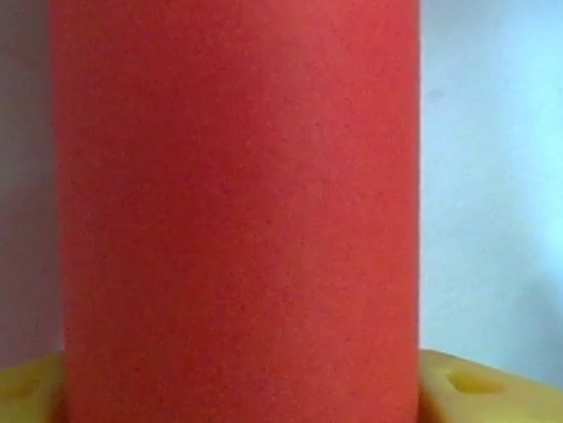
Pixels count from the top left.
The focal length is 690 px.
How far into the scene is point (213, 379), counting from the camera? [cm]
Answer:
6.3
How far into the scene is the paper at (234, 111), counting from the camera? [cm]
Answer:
5.8
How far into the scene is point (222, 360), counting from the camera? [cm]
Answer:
6.2
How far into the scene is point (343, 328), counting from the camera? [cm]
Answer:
6.5
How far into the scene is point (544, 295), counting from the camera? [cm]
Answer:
28.8
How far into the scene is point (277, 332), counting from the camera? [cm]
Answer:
6.3
